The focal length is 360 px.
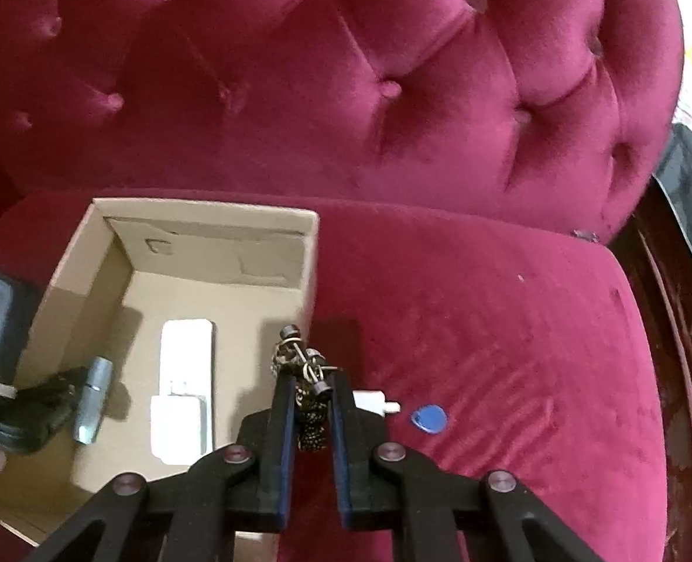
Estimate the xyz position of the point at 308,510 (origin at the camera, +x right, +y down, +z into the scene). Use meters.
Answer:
(-0.028, 0.195, 0.261)

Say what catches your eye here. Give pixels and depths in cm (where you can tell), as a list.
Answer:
- open cardboard box (307, 259): 25.4 cm
- blue tag (430, 418): 31.2 cm
- tufted red backrest (319, 60): 34.4 cm
- small white plug (377, 403)

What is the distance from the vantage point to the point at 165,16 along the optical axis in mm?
299

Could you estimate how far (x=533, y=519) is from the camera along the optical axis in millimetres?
53

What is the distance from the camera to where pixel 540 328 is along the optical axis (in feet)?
1.235

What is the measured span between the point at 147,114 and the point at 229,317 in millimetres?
291

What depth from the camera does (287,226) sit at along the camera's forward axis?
288mm

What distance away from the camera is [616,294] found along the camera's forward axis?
0.423 m

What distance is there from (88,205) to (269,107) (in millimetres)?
311

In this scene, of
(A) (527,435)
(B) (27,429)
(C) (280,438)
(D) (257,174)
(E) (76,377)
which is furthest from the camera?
(D) (257,174)

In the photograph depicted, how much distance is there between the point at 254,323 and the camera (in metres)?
0.347

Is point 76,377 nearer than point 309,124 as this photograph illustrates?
Yes

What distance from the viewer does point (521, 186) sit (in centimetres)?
44.5

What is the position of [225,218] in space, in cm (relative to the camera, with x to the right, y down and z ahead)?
(-9.9, -5.2, 28.3)

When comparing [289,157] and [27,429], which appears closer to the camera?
[27,429]

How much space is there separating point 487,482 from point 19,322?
0.229 metres

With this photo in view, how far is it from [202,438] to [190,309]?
0.476 feet

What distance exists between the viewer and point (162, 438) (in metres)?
0.237
